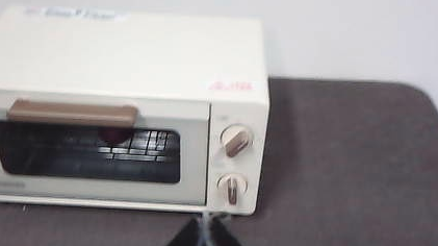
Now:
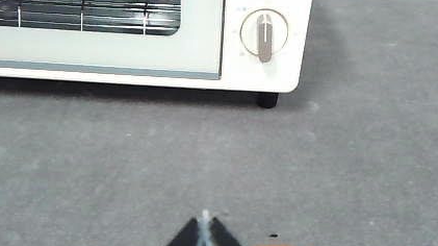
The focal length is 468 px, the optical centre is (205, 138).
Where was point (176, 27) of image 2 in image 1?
[177, 180]
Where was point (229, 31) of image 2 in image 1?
[210, 184]
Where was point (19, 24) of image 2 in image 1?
[77, 177]
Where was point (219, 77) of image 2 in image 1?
[205, 204]
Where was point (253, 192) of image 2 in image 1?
out of view
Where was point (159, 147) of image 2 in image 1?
out of view
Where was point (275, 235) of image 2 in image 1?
out of view
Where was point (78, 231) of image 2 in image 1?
out of view
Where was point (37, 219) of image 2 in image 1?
out of view
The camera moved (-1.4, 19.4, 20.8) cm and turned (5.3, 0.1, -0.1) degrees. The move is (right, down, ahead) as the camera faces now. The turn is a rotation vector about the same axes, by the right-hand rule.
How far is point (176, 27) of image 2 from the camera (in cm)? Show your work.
In image 1: (177, 180)
Lens distortion: small
With the camera's turn undone = (177, 180) rotated by (-5.3, -0.1, 0.1) degrees = (176, 224)
Disparity in y = 224 - 27 = 197 px
Pixels from centre = 224 - 138 = 86 px
Depth = (focal length · move down - pixels from centre · move ahead) / disparity = (468 · 19.4 - 86 · 20.8) / 197 = (9079.2 - 1788.8) / 197 = 7290.4 / 197 = 37.0 cm
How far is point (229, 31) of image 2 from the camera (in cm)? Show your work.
In image 1: (210, 184)
Lens distortion: small
With the camera's turn undone = (210, 184) rotated by (-5.3, -0.1, 0.1) degrees = (209, 228)
Disparity in y = 228 - 31 = 197 px
Pixels from centre = 228 - 138 = 90 px
Depth = (focal length · move down - pixels from centre · move ahead) / disparity = (468 · 19.4 - 90 · 20.8) / 197 = (9079.2 - 1872) / 197 = 7207.2 / 197 = 36.6 cm
